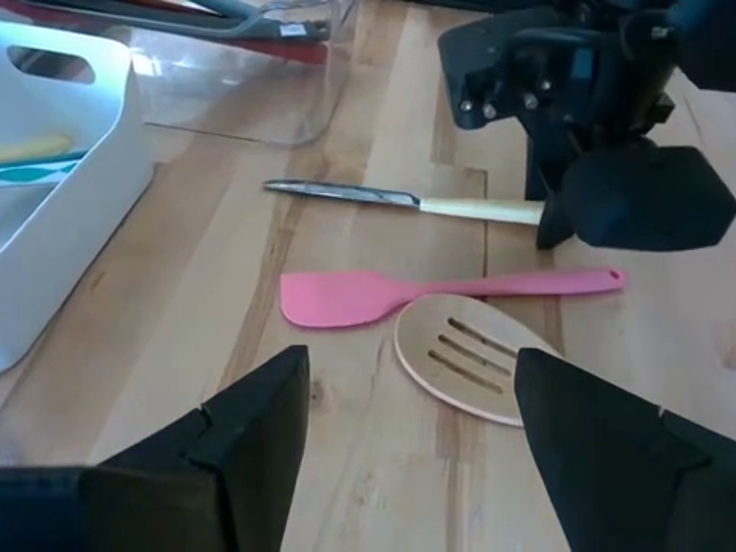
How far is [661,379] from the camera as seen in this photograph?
262 millimetres

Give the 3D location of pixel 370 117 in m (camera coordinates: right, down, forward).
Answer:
(0.002, -0.128, 0.400)

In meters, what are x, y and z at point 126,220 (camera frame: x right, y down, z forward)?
(-0.152, -0.035, 0.312)

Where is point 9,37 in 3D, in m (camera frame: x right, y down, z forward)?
(-0.221, -0.148, 0.306)

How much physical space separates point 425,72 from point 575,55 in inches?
9.81

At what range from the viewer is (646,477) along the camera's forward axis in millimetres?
64

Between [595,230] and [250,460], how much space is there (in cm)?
19.2

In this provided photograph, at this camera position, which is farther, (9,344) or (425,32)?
(425,32)

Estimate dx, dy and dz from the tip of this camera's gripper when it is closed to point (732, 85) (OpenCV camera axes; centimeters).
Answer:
(10.3, -7.9, 4.3)

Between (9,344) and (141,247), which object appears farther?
(141,247)

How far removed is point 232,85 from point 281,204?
0.154 meters

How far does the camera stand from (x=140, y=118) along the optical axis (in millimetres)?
303

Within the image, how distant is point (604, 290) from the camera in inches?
11.58

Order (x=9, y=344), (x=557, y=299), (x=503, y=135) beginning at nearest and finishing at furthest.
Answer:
(x=9, y=344), (x=557, y=299), (x=503, y=135)

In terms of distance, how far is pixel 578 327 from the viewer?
280 mm

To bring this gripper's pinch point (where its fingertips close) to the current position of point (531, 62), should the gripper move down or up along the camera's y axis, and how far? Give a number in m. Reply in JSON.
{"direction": "up", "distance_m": 0.119}

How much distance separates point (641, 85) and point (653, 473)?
21.3cm

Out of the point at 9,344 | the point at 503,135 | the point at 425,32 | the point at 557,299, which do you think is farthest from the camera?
the point at 425,32

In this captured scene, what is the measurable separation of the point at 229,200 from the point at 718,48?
269mm

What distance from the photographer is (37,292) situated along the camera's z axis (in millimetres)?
245

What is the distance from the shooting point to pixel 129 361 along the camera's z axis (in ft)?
0.819

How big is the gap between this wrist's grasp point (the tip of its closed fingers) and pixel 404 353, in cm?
15.0

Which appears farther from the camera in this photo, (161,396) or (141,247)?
(141,247)

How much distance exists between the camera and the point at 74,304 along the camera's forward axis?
269 mm

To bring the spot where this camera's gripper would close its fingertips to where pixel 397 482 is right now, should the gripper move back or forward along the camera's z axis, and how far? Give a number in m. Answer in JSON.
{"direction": "forward", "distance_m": 0.110}

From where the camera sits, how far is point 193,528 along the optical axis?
0.052 metres
